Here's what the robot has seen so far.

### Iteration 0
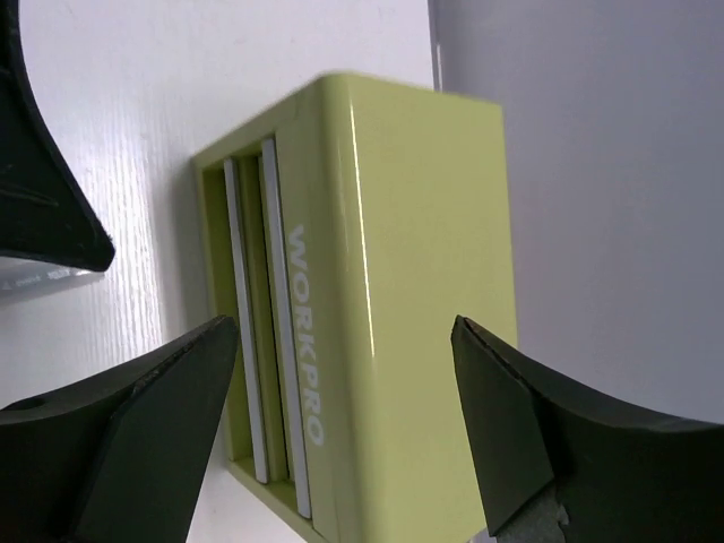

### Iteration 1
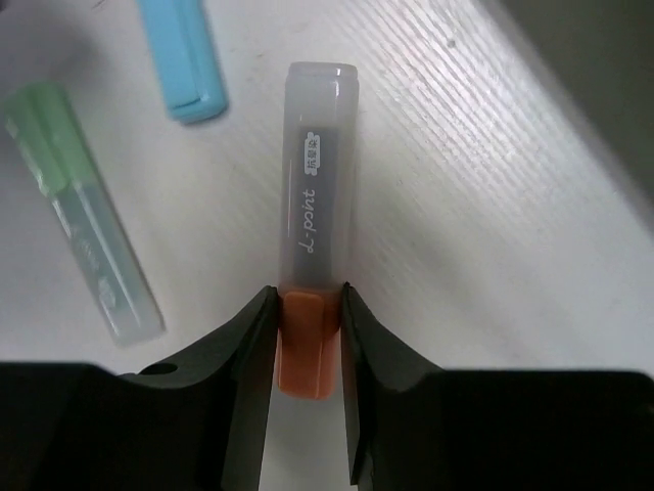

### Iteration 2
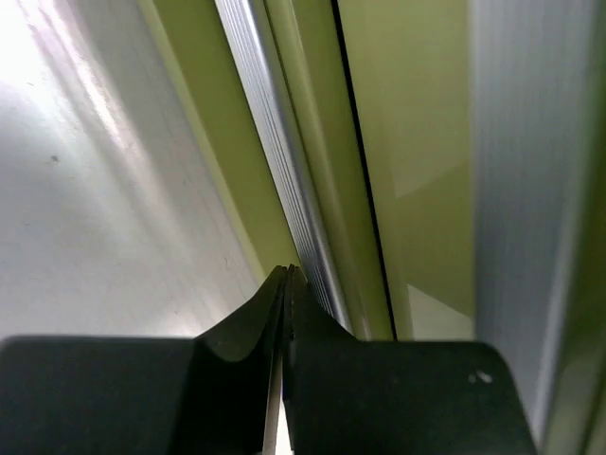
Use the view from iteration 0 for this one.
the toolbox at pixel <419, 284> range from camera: 24.5 centimetres.
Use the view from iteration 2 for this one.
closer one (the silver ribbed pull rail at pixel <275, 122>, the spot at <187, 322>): The silver ribbed pull rail at pixel <275, 122>.
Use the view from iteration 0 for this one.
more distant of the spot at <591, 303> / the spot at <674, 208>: The spot at <591, 303>.
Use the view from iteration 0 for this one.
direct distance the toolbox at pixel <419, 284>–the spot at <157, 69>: 28.2 centimetres.
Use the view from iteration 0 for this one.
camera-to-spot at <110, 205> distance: 33.3 centimetres.
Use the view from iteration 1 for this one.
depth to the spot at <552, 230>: 15.1 centimetres.
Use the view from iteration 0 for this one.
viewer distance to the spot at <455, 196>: 26.4 centimetres.
